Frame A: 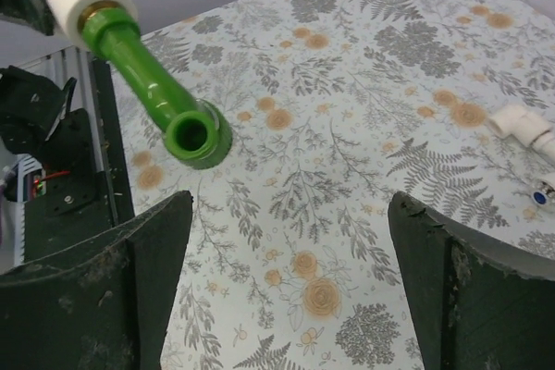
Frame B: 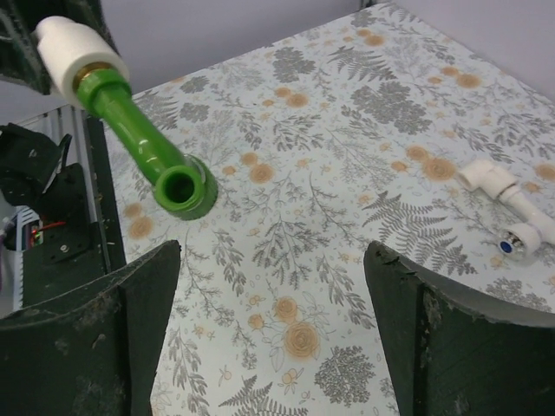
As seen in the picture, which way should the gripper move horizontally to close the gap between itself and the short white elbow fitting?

right

